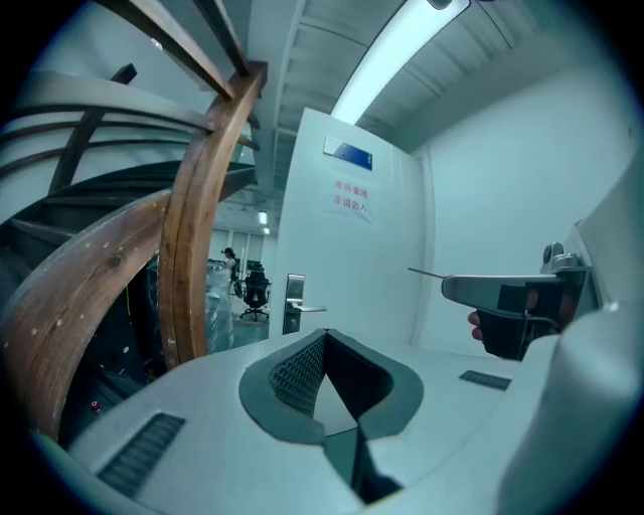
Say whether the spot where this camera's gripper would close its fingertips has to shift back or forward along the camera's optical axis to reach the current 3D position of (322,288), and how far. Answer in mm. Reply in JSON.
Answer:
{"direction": "forward", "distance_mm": 523}

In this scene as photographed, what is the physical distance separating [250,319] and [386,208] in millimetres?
3249

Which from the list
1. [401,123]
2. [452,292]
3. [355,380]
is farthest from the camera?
[401,123]

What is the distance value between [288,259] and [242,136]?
89.0 cm

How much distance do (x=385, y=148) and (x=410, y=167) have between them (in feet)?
0.698

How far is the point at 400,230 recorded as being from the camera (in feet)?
2.583

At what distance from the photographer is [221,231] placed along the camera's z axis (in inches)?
134.29

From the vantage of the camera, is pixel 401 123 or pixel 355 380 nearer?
pixel 355 380

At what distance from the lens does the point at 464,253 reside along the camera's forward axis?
633 mm

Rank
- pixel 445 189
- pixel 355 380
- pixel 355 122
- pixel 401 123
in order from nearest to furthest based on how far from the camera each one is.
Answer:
pixel 355 380 → pixel 445 189 → pixel 355 122 → pixel 401 123

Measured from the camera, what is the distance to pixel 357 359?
0.074m

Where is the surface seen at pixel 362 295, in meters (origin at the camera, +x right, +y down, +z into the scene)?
(0.184, 0.184, 0.701)

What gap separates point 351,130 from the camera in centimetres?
69.0

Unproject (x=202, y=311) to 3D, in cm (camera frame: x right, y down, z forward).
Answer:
(-51.8, 23.4, 53.0)

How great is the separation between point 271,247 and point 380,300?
10.721 feet

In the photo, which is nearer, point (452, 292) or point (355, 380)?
point (355, 380)

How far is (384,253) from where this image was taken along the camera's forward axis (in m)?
0.746

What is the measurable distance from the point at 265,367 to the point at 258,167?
7.170ft

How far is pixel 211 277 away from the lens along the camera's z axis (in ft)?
2.971

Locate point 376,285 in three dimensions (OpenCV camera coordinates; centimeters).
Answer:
(26.3, 14.2, 72.8)

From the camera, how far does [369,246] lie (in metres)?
0.714

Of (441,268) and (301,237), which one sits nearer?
(301,237)

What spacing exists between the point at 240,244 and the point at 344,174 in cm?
358.5

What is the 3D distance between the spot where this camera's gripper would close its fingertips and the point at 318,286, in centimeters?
52.4

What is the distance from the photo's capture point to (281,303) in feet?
1.891

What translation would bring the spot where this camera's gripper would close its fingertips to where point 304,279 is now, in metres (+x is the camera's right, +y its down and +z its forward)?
(-0.087, 0.038, 0.498)

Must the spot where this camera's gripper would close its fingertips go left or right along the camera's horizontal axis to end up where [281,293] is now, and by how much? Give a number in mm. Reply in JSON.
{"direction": "left", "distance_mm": 176}
